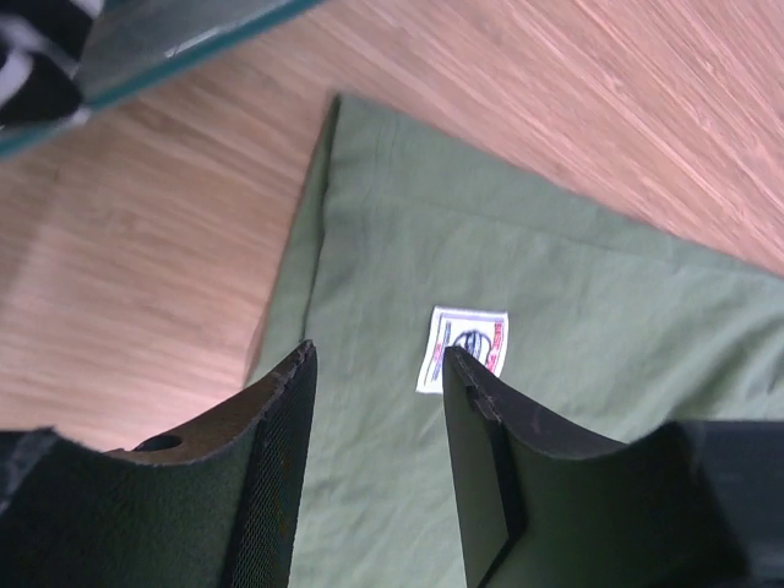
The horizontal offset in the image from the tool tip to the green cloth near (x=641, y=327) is 14.0 centimeters right.
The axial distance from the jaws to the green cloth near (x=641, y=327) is 7.2 centimeters.
